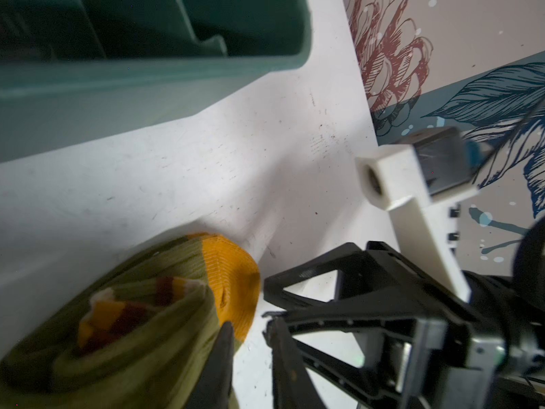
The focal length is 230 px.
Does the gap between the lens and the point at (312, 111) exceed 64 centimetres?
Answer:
no
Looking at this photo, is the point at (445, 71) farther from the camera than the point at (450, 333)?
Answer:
yes
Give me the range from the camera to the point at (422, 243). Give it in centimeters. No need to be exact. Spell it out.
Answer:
fifteen centimetres
